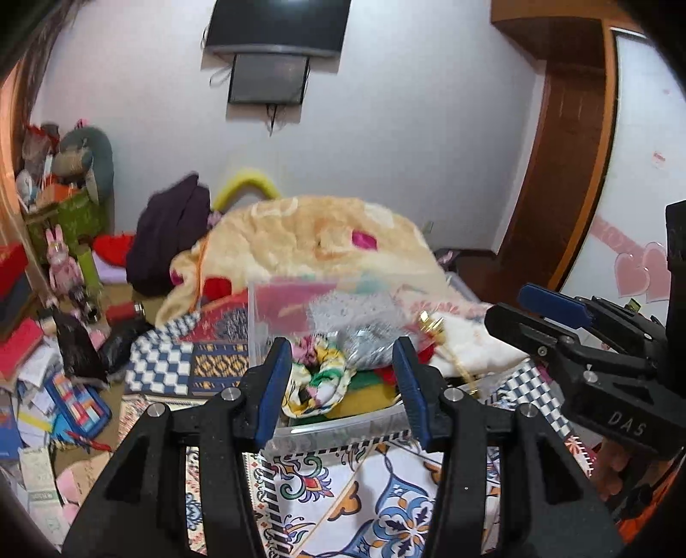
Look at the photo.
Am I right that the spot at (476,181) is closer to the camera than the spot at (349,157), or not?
nope
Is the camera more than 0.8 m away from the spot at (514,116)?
yep
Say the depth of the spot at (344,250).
0.72 m
